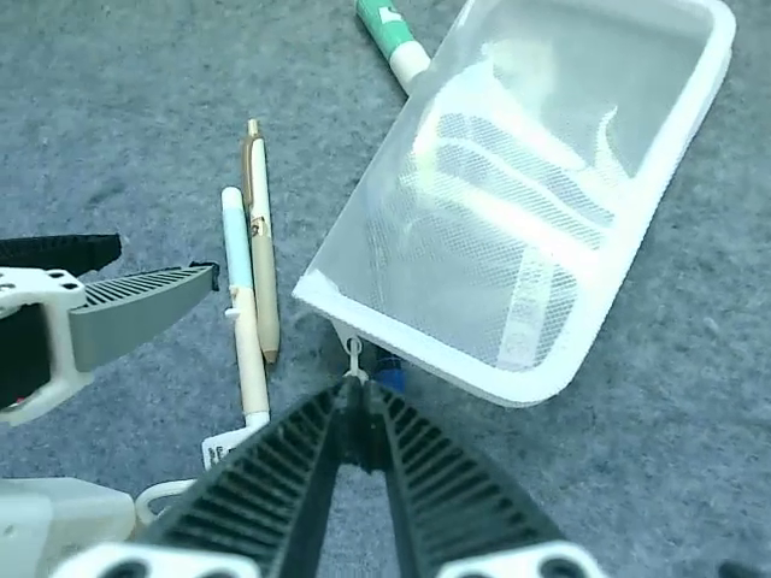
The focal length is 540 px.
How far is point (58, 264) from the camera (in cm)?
22.7
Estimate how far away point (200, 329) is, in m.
0.290
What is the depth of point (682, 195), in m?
0.240
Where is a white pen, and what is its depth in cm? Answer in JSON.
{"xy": [255, 175], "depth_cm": 29.7}
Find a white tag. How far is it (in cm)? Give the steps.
Position in the image: (518, 354)
Edge pixels: (509, 306), (544, 314)
Apparent size = √((544 − 509)² + (314 − 306)²) = 36 px
Real size ≈ 1.6 cm
Depth = focal length × real size / apparent size = 540 × 1.6 / 36 = 24.0 cm
